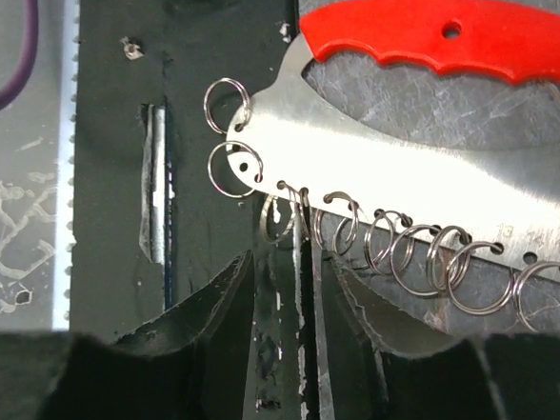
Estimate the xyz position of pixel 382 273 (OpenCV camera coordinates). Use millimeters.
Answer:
(37, 23, 148)

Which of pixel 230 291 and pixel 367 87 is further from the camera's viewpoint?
pixel 367 87

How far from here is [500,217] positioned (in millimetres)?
135

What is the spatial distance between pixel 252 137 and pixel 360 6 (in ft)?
0.219

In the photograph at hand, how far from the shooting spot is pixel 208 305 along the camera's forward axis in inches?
3.74

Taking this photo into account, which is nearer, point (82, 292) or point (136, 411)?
point (136, 411)

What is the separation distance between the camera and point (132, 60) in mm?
199

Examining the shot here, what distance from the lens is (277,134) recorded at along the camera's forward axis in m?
0.168

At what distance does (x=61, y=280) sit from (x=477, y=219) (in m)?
0.185

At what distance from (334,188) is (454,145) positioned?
1.79 inches

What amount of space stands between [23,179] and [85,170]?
0.042 meters

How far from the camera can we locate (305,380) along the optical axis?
6.04 inches

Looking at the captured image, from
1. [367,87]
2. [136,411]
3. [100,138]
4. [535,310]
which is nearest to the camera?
[136,411]

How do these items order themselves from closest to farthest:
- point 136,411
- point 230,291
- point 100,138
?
point 136,411
point 230,291
point 100,138

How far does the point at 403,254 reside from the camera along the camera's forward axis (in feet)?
0.479

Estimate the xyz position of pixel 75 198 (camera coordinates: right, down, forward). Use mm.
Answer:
(-99, -6, 202)

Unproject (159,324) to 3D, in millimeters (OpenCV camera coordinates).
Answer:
(-25, 24, 85)

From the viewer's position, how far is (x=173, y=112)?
0.616 ft

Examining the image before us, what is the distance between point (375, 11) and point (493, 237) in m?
0.095

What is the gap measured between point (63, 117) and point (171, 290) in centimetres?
11.0

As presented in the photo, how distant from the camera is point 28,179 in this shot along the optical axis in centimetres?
21.6

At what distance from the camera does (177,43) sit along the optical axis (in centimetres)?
19.1

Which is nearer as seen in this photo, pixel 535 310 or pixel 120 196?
pixel 535 310
